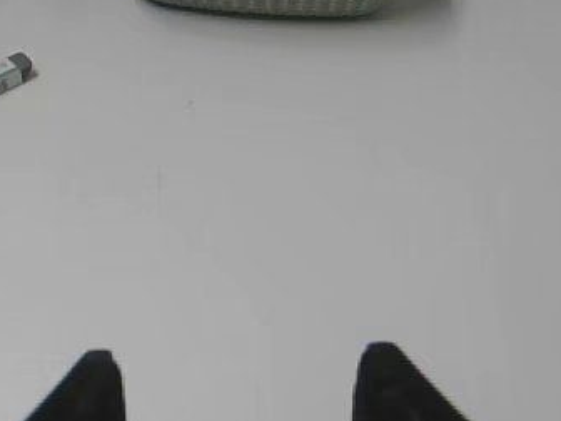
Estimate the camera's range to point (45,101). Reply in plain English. In this image, the depth of point (45,101) is roughly 48.0 centimetres.
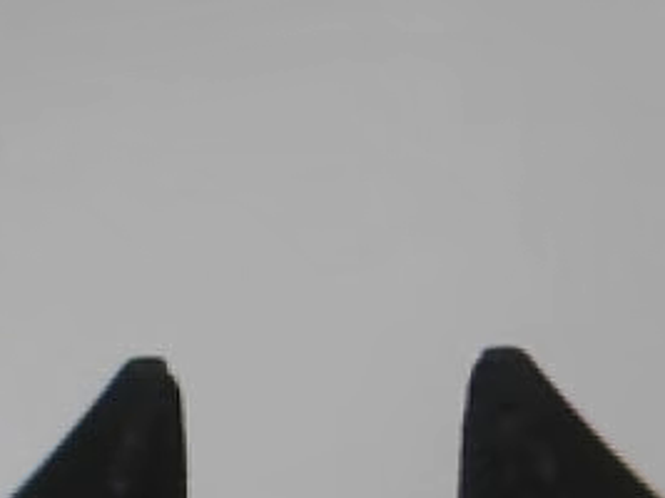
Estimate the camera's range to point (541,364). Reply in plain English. In this image, the depth of point (541,364) is roughly 38.6 centimetres.
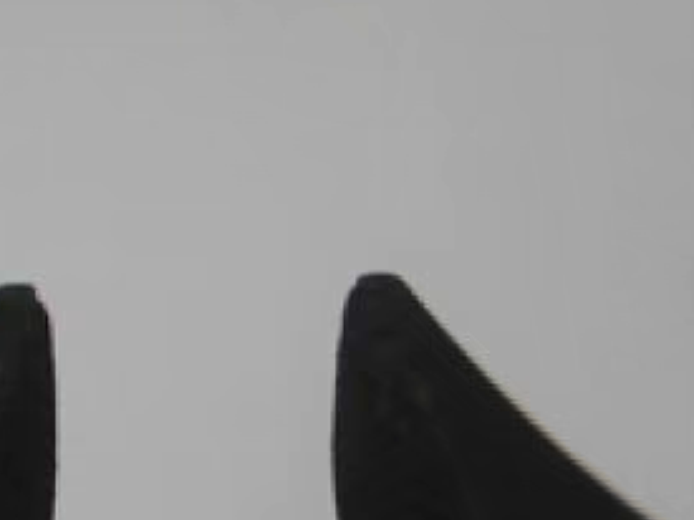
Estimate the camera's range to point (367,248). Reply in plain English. In this image, the depth of point (367,248) is roughly 39.9 centimetres.
